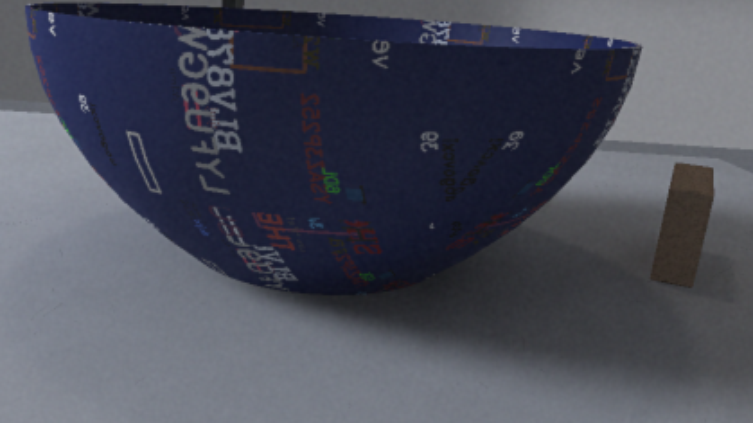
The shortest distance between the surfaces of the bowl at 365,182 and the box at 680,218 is 4 centimeters.
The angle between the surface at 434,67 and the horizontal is 85 deg.
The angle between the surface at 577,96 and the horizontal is 81 deg.
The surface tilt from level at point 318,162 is 66 deg.
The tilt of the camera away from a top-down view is 74 deg.
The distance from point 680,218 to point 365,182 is 17 centimeters.
